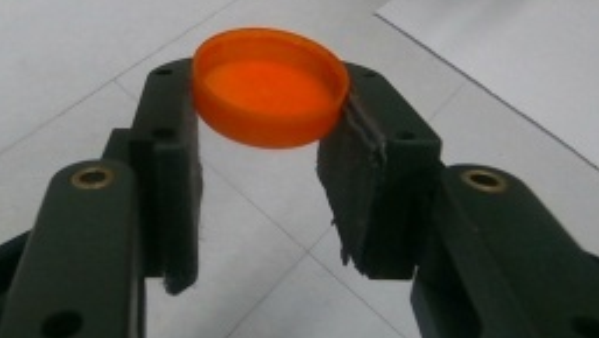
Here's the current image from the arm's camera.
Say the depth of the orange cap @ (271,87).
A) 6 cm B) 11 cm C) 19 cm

B

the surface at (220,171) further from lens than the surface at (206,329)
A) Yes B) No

A

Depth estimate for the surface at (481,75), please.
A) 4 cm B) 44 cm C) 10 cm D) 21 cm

D

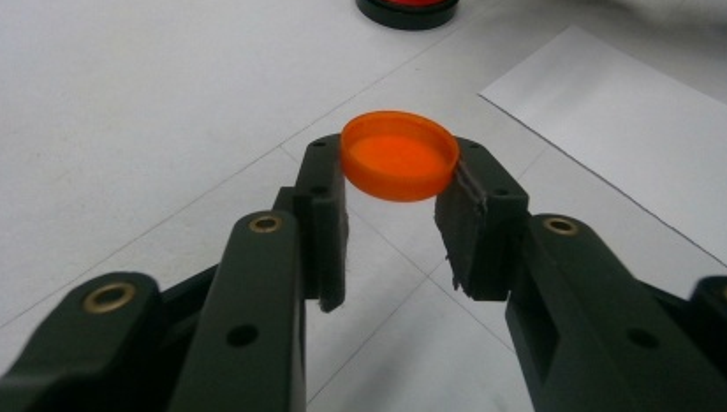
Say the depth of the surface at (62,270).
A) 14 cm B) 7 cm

A

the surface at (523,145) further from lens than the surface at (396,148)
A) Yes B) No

A

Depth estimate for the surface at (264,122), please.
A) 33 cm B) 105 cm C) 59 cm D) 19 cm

D

